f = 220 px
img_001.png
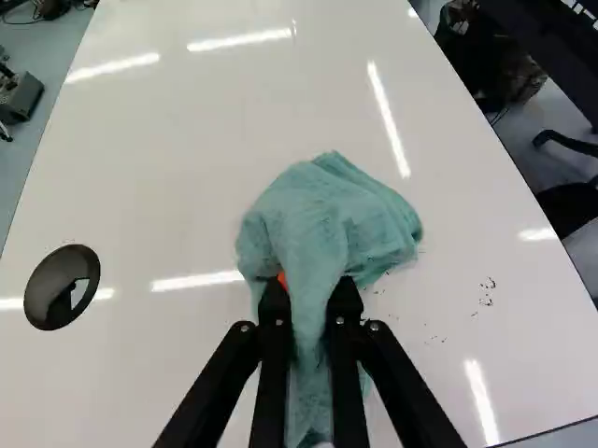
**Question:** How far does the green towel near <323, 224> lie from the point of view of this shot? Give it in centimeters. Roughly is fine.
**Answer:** 14

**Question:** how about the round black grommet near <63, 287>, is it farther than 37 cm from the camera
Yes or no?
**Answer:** no

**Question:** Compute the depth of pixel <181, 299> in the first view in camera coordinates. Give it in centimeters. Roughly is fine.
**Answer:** 21

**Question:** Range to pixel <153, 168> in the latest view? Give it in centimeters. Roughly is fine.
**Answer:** 27

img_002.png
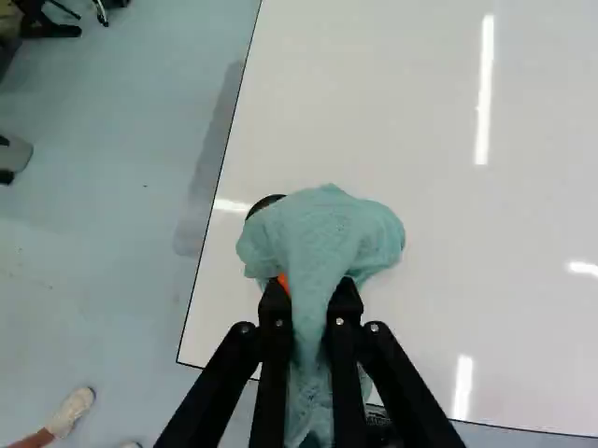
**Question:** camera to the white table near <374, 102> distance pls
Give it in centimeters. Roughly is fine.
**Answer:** 31

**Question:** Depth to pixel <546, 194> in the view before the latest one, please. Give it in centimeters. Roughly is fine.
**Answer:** 82

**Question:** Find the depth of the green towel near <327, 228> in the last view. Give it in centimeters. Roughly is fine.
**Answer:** 15

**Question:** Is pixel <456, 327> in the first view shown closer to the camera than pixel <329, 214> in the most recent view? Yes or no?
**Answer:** no

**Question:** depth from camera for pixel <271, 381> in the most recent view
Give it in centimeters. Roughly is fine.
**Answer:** 10

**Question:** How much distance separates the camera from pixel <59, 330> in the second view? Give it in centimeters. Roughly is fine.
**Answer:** 110

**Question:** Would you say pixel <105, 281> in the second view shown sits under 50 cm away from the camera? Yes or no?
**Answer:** no

